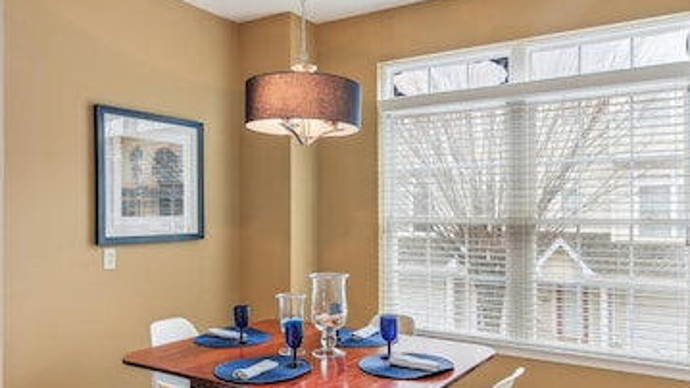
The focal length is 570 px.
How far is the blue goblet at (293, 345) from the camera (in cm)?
222.9
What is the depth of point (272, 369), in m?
2.150
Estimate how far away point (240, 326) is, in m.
2.568
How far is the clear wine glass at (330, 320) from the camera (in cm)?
232.2
